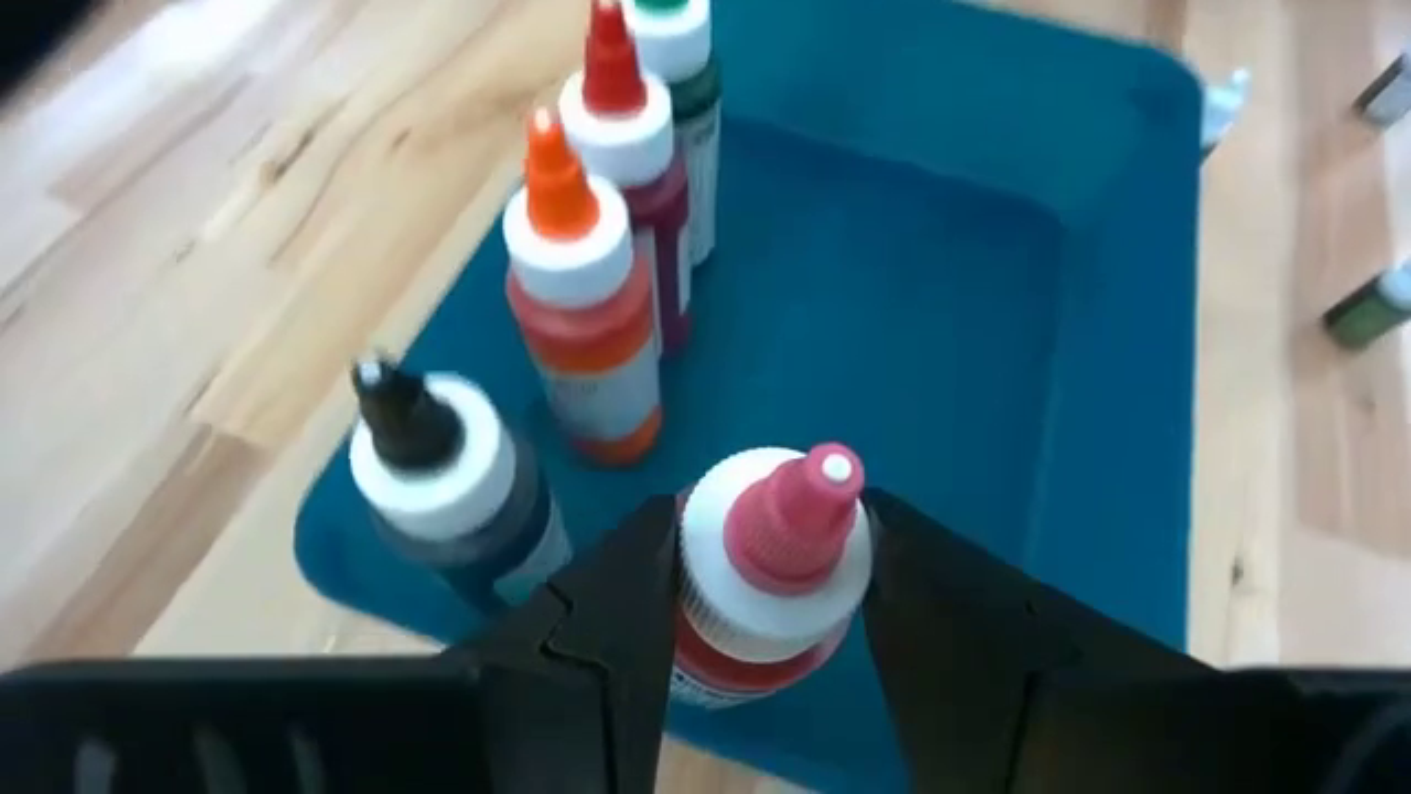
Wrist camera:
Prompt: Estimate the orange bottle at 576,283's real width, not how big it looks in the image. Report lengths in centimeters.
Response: approximately 3 cm

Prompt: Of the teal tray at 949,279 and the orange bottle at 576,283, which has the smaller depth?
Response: the orange bottle

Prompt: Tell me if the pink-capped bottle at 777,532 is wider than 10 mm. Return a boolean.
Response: true

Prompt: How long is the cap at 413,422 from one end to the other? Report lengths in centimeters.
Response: approximately 2 cm

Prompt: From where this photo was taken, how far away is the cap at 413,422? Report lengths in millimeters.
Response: approximately 117 mm

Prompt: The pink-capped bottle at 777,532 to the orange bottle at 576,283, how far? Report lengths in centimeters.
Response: approximately 9 cm

